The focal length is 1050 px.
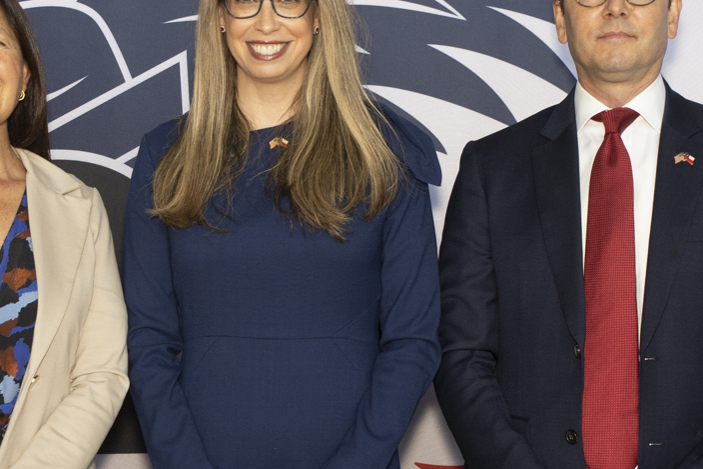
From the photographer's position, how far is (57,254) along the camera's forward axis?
2.05 m

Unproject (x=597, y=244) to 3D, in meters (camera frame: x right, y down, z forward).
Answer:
(0.46, 0.02, 2.03)

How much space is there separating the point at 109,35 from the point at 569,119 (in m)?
1.32

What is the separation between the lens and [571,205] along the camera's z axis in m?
2.06

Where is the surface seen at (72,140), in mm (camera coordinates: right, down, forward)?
(-764, -257, 2819)

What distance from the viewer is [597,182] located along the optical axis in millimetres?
2066

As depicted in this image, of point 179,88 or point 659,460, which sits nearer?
point 659,460

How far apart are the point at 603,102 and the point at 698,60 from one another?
0.91 metres

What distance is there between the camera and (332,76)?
2100mm

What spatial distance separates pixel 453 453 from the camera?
9.48 feet

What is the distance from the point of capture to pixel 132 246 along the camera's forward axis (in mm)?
2100

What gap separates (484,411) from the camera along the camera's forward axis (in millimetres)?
1995

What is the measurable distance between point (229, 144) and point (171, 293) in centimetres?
33

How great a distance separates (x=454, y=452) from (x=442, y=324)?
2.97ft

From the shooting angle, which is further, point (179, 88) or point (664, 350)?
point (179, 88)

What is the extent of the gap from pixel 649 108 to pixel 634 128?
0.05 metres

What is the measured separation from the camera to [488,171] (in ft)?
7.08

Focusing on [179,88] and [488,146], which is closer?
[488,146]

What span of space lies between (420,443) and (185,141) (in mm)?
1182

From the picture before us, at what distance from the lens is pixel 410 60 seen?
2891 mm

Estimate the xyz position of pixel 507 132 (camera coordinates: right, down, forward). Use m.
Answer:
(0.32, -0.21, 2.22)
